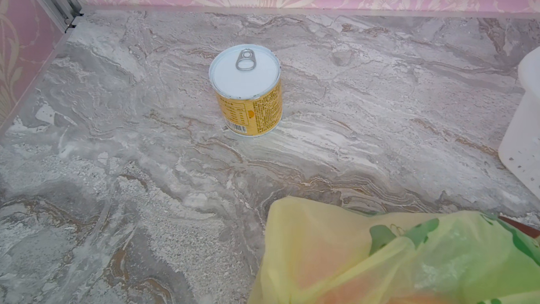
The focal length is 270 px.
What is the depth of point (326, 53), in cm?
38.5
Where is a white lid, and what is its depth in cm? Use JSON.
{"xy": [237, 84], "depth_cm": 27.5}
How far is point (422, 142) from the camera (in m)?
0.311
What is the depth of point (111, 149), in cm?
31.1
